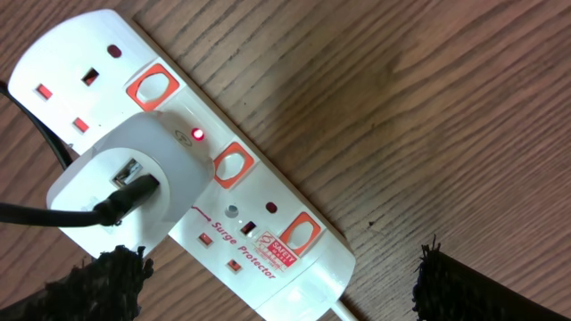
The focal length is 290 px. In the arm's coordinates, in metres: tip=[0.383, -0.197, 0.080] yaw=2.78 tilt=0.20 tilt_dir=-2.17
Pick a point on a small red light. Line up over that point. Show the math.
Small red light: at (197, 135)
Where the gripper would land: (277, 195)
Gap right in the picture ≈ -0.041 m
Gap up in the picture ≈ 0.034 m
Picture right, in the arm's axes = (cos(yaw), sin(yaw)) = (cos(2.78), sin(2.78)) = (-0.935, 0.354)
Picture up, in the arm's axes = (-sin(yaw), cos(yaw)) = (-0.354, -0.935)
Move = gap right × picture right + gap up × picture up = -0.041 × (-0.935, 0.354) + 0.034 × (-0.354, -0.935) = (0.026, -0.046) m
Target = tip + move = (0.383, -0.197) + (0.026, -0.046) = (0.409, -0.243) m
Distance to move = √(0.026² + (-0.046)²) = 0.053 m
Lined up to begin with (within 0.02 m)? 0.053 ≥ 0.02, so no
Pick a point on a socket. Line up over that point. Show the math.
Socket: at (277, 226)
Where the gripper would land: (277, 195)
Gap right in the picture ≈ 0.000 m
Gap up in the picture ≈ -0.017 m
Picture right, in the arm's axes = (cos(yaw), sin(yaw)) = (cos(2.78), sin(2.78)) = (-0.935, 0.354)
Picture up, in the arm's axes = (-sin(yaw), cos(yaw)) = (-0.354, -0.935)
Move = gap right × picture right + gap up × picture up = 0.000 × (-0.935, 0.354) + (-0.017) × (-0.354, -0.935) = (0.006, 0.016) m
Target = tip + move = (0.383, -0.197) + (0.006, 0.016) = (0.389, -0.181) m
Distance to move = √(0.006² + 0.016²) = 0.017 m
Lined up to begin with (within 0.02 m)? 0.017 < 0.02, so yes
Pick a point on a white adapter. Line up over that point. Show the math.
White adapter: at (106, 174)
Where the gripper would land: (277, 195)
Gap right in the picture ≈ -0.070 m
Gap up in the picture ≈ 0.023 m
Picture right, in the arm's axes = (cos(yaw), sin(yaw)) = (cos(2.78), sin(2.78)) = (-0.935, 0.354)
Picture up, in the arm's axes = (-sin(yaw), cos(yaw)) = (-0.354, -0.935)
Move = gap right × picture right + gap up × picture up = -0.070 × (-0.935, 0.354) + 0.023 × (-0.354, -0.935) = (0.057, -0.046) m
Target = tip + move = (0.383, -0.197) + (0.057, -0.046) = (0.440, -0.243) m
Distance to move = √(0.057² + (-0.046)²) = 0.073 m
Lined up to begin with (within 0.02 m)? 0.073 ≥ 0.02, so no
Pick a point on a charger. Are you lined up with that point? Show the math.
Charger: at (125, 193)
Where the gripper would land: (277, 195)
Gap right in the picture ≈ -0.054 m
Gap up in the picture ≈ 0.021 m
Picture right, in the arm's axes = (cos(yaw), sin(yaw)) = (cos(2.78), sin(2.78)) = (-0.935, 0.354)
Picture up, in the arm's axes = (-sin(yaw), cos(yaw)) = (-0.354, -0.935)
Move = gap right × picture right + gap up × picture up = -0.054 × (-0.935, 0.354) + 0.021 × (-0.354, -0.935) = (0.043, -0.039) m
Target = tip + move = (0.383, -0.197) + (0.043, -0.039) = (0.426, -0.236) m
Distance to move = √(0.043² + (-0.039)²) = 0.058 m
Lined up (within 0.02 m)? 0.058 ≥ 0.02, so no
